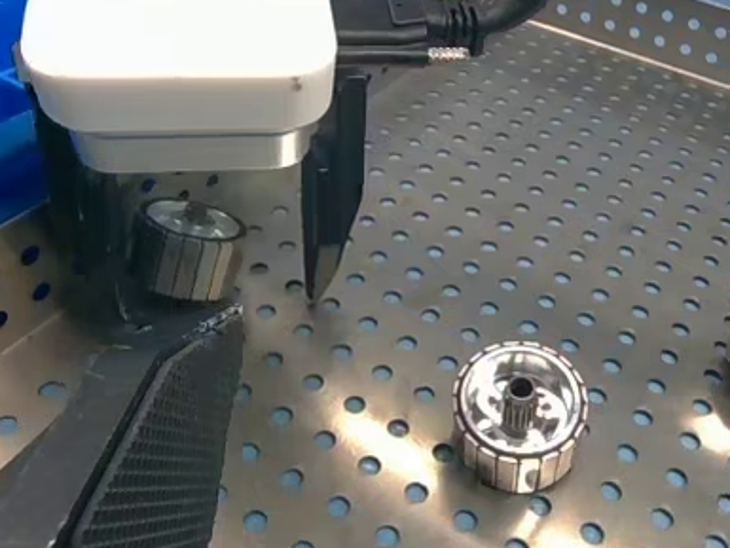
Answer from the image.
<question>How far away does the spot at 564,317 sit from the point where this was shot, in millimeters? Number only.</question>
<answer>266</answer>
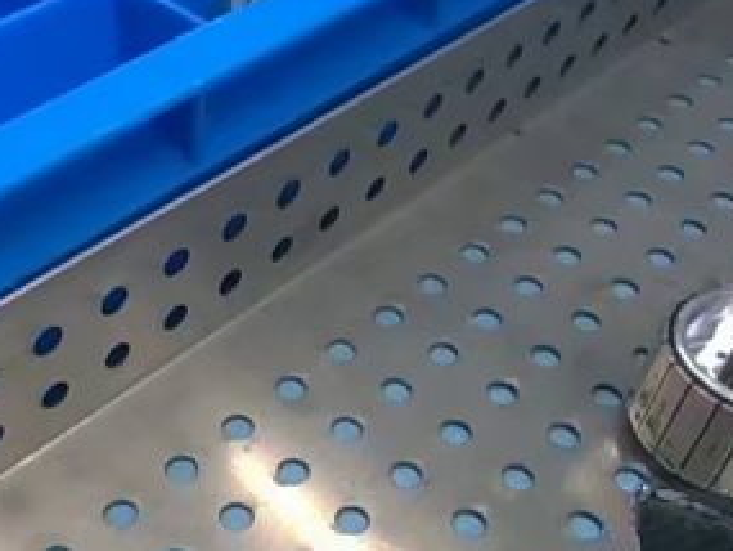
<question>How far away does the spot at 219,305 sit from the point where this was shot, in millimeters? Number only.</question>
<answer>230</answer>
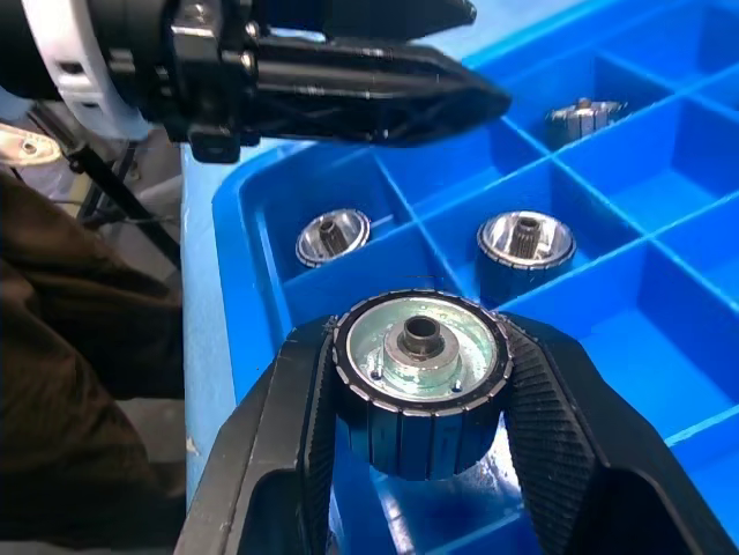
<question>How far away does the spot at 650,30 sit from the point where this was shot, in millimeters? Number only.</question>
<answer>203</answer>
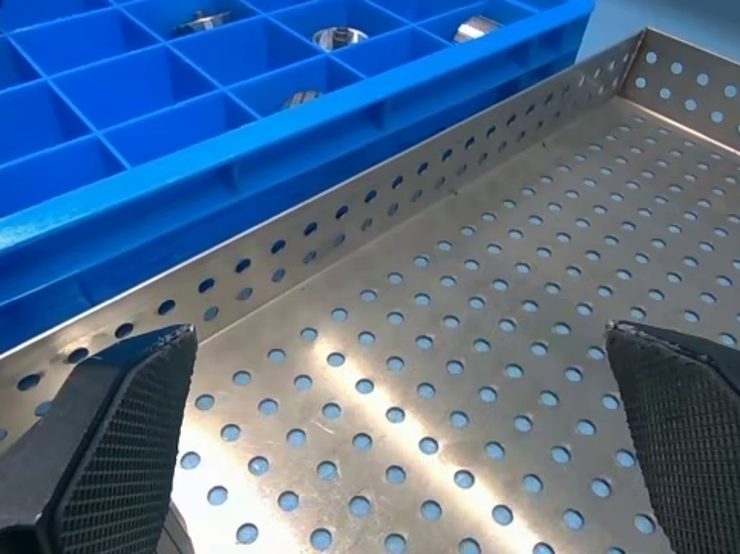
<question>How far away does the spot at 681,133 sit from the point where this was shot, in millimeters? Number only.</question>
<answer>362</answer>
